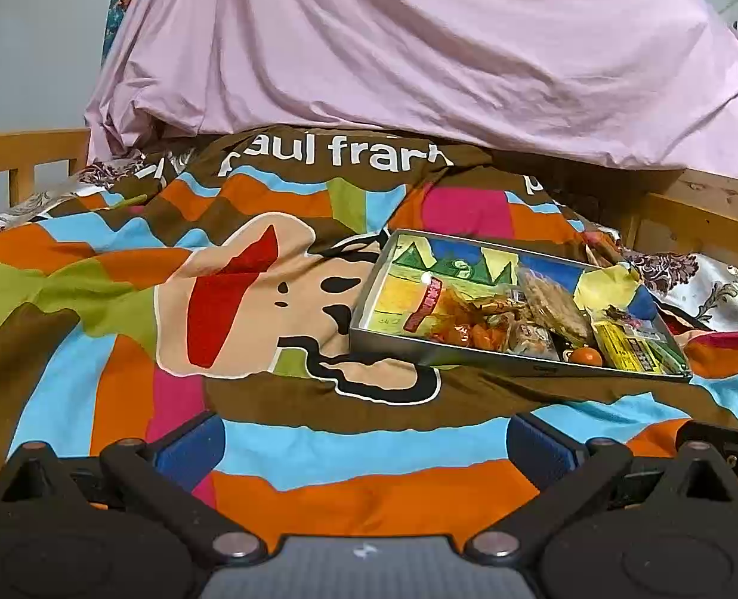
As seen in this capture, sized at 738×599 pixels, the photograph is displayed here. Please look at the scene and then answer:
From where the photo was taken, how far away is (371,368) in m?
0.383

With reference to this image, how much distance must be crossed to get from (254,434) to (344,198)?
0.410 m

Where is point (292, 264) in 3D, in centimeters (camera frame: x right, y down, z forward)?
(-8.8, -4.0, 50.2)

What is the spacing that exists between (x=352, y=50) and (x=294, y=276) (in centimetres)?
54.5

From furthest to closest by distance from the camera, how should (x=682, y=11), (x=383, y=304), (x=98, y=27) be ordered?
(x=98, y=27)
(x=682, y=11)
(x=383, y=304)

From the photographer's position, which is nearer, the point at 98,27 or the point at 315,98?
the point at 315,98

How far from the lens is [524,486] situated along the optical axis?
0.246m

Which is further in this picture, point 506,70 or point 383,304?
point 506,70

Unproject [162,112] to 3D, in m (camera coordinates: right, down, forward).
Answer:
(-0.389, -0.356, 0.718)

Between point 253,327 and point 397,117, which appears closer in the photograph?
point 253,327

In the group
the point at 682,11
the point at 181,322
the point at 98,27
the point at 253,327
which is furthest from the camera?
the point at 98,27

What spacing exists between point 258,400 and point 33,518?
0.246 meters

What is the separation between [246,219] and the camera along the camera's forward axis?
53.4 cm

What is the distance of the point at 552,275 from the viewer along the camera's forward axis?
566mm

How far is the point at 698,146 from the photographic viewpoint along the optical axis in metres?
0.643

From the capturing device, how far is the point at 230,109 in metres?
0.801

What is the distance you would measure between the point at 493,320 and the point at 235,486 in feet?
0.969

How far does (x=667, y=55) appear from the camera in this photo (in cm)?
62.3

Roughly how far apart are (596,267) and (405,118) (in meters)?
0.424

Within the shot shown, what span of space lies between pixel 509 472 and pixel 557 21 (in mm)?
808

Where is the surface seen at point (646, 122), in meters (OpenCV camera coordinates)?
(0.528, -0.341, 0.673)

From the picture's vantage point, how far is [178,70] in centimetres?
74.9

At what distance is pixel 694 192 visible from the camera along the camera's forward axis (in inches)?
24.98
